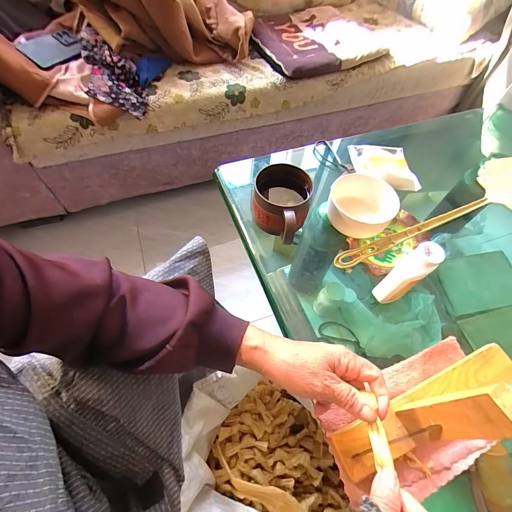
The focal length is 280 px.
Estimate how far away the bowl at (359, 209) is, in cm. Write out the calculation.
Edges: (326, 206), (400, 206)
Actual size ~ 12.7 cm
Size in the image = 400 - 326 = 74 px
Distance = focal length * actual size / size in the image = 280 * 12.7 / 74 = 48.1 cm
